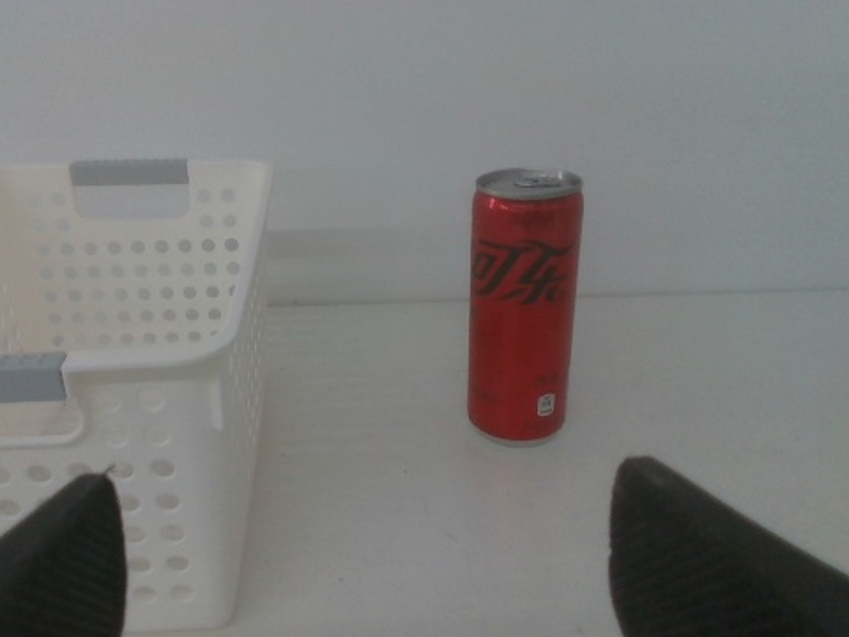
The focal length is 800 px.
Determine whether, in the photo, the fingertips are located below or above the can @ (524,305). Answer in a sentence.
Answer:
The fingertips appear below the can @ (524,305) in the photo.
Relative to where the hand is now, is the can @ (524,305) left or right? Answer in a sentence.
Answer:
Relative to my fingers, the can @ (524,305) is on my right.
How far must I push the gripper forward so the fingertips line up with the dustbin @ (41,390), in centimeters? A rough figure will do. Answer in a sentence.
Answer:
The axial distance from the jaws to the dustbin @ (41,390) is 14 centimeters.
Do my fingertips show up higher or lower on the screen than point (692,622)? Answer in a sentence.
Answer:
In the picture, the fingertips appear higher than point (692,622).
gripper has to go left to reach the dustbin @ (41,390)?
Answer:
yes
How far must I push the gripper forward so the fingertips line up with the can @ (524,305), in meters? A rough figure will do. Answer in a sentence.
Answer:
Along where the gripper points, the separation between its tips and the can @ (524,305) is 0.28 meters.
